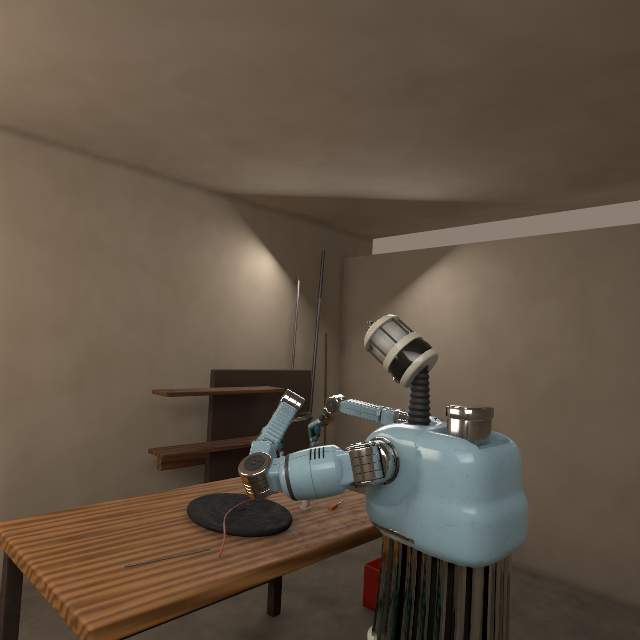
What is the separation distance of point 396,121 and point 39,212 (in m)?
1.97

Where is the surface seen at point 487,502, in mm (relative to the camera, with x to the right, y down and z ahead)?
(389, 424, 1161)

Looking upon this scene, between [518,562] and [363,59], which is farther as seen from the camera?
[518,562]

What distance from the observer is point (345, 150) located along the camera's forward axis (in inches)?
106.61

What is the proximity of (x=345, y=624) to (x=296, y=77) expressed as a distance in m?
2.56

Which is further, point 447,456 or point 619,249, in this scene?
point 619,249

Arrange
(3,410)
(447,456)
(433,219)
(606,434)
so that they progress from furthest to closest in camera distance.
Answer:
1. (433,219)
2. (606,434)
3. (3,410)
4. (447,456)

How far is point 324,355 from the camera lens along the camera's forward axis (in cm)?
436.1

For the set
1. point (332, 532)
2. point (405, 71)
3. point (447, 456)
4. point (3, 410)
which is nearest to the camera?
point (447, 456)

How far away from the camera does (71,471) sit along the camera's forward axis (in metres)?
2.86

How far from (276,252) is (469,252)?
147.6 cm

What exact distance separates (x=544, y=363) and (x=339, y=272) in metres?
1.93

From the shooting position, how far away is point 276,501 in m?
2.12

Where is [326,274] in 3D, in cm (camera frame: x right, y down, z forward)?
(5.7, -39.9, 438.1)

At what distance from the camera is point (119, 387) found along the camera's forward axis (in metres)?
3.06

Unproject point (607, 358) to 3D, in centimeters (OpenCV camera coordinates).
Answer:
(172.9, 23.2, 300.6)

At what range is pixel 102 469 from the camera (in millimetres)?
2984

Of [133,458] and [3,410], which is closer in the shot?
[3,410]

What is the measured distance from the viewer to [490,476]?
3.843ft

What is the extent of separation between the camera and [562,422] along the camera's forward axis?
3.16 m

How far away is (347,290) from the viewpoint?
4.50 meters

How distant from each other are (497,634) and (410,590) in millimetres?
221

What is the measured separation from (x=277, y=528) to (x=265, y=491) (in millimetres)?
526
